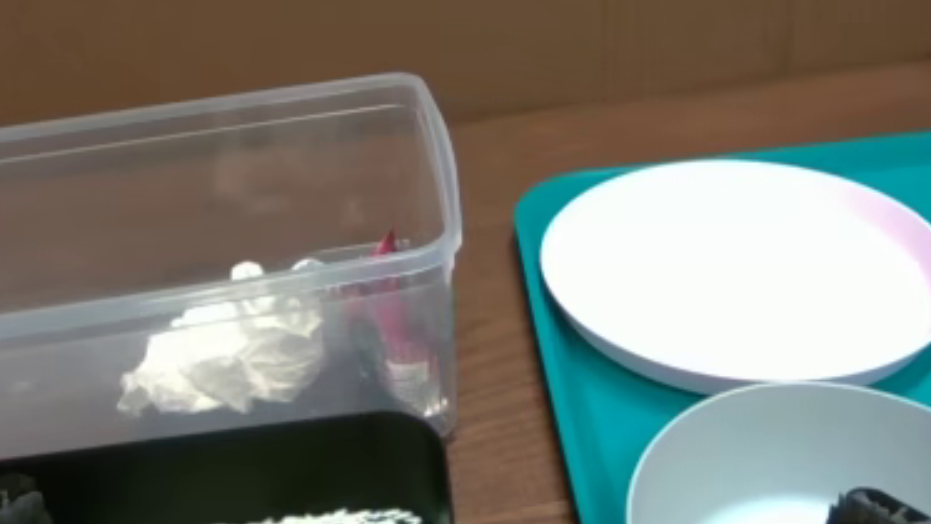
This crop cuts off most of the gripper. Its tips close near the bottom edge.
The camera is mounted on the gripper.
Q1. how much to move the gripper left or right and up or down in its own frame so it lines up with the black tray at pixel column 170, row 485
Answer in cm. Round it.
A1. 10 left, 13 down

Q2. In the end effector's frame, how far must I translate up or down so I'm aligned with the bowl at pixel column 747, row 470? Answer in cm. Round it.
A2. 12 down

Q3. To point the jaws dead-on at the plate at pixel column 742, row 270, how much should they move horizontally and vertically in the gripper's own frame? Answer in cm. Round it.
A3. 15 right, 12 down

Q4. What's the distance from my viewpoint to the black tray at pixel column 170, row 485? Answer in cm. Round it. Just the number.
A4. 29

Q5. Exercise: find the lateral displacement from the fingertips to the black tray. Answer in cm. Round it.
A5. 10 left

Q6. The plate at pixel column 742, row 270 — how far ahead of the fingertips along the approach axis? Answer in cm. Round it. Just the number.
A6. 28

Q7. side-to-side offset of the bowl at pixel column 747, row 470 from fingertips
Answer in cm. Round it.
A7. 10 right

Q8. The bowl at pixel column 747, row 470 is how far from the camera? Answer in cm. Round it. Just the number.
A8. 27

